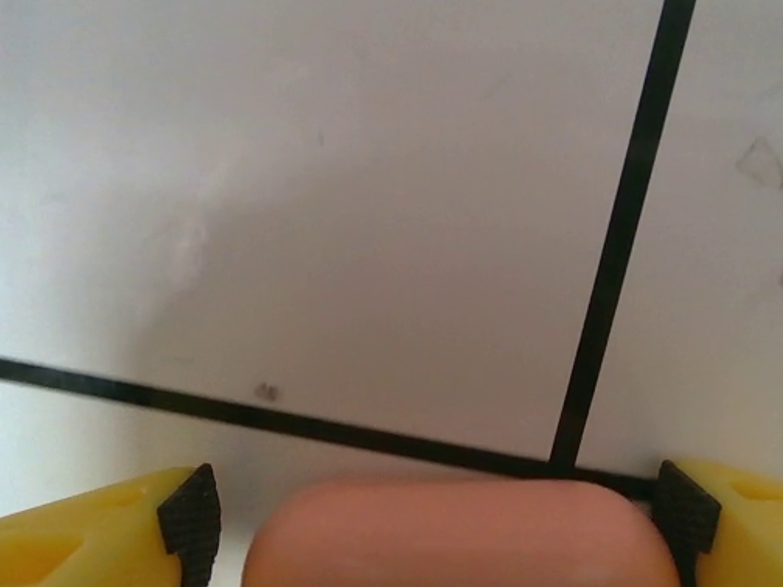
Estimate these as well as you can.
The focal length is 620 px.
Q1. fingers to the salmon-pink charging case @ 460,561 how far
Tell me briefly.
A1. The gap between the jaw tips and the salmon-pink charging case @ 460,561 is about 1.7 centimetres.

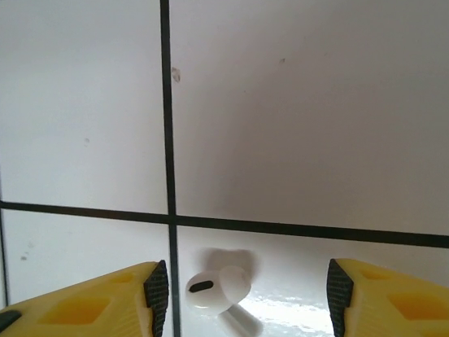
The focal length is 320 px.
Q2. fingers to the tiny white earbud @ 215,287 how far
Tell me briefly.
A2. The gap between the jaw tips and the tiny white earbud @ 215,287 is about 2.8 centimetres.

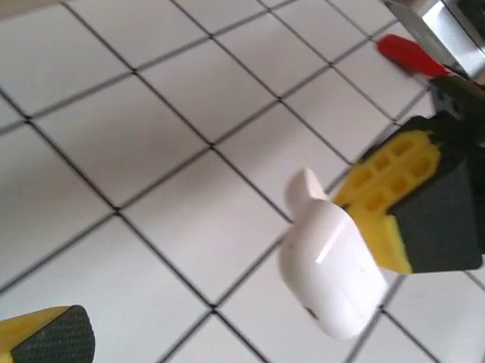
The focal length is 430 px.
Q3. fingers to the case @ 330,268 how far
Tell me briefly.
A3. The gap between the jaw tips and the case @ 330,268 is about 5.7 centimetres.

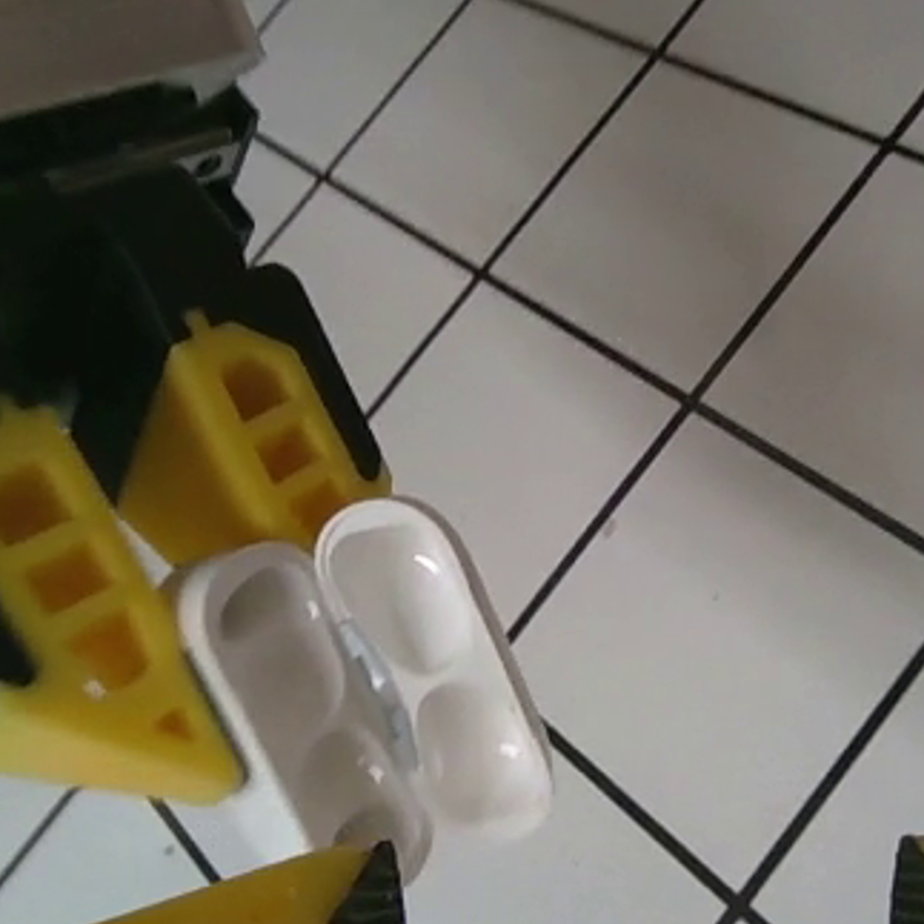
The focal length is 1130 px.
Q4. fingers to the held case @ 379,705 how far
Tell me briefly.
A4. The gap between the jaw tips and the held case @ 379,705 is about 9.5 centimetres.

